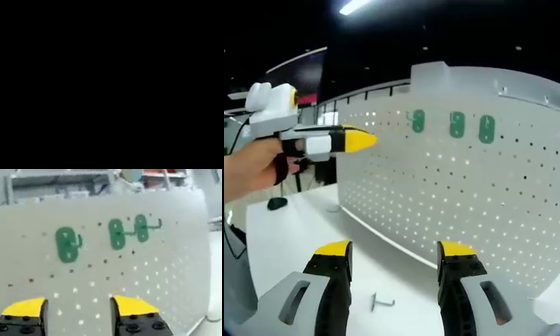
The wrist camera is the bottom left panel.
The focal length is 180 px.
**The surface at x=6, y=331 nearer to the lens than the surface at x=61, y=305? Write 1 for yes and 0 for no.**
1

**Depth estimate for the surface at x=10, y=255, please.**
7 in

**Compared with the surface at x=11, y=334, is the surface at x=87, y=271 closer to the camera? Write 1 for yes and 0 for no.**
0

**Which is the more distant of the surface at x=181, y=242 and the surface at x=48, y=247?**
the surface at x=181, y=242

